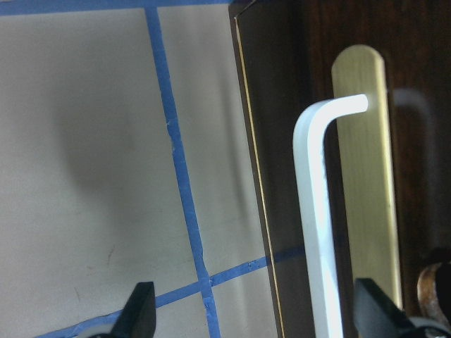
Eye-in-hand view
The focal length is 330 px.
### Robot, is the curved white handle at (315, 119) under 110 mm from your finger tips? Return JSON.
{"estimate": true}

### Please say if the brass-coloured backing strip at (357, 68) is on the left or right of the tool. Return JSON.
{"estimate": "right"}

